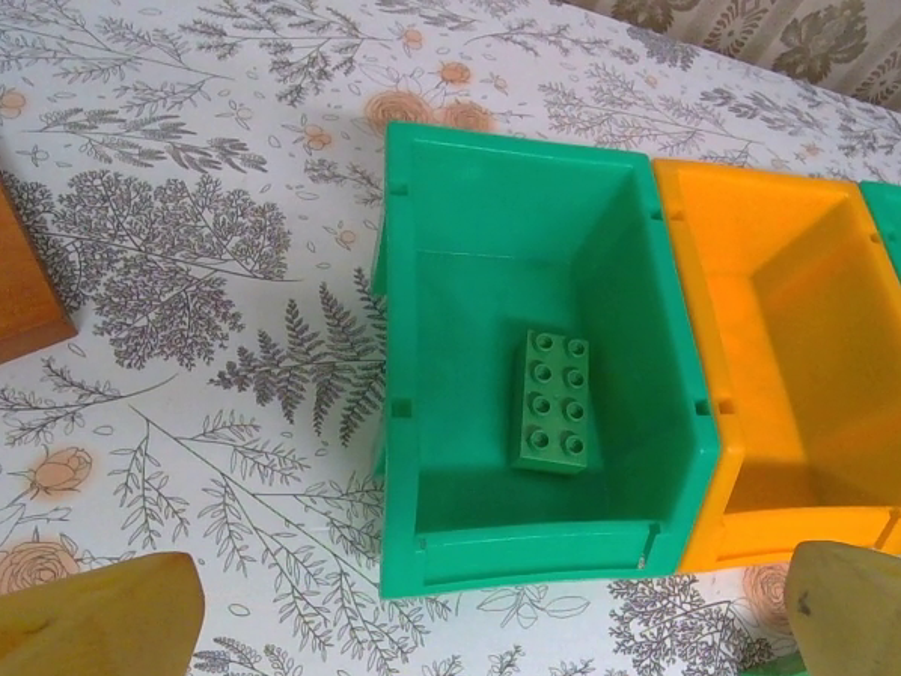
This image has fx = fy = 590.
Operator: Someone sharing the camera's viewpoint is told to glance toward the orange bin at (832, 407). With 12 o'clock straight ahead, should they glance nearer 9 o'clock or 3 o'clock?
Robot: 3 o'clock
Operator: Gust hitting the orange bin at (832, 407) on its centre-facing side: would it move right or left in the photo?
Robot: right
